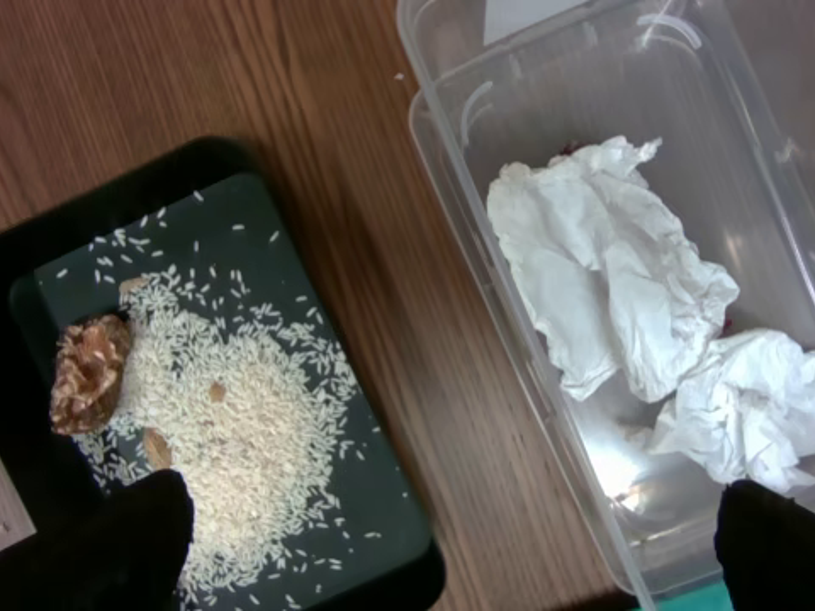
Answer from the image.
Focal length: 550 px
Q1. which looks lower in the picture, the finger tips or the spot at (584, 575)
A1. The spot at (584, 575).

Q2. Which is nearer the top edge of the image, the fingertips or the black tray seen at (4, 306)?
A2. The black tray seen at (4, 306).

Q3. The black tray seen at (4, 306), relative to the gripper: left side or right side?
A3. Left.

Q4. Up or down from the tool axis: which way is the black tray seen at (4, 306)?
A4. Down.

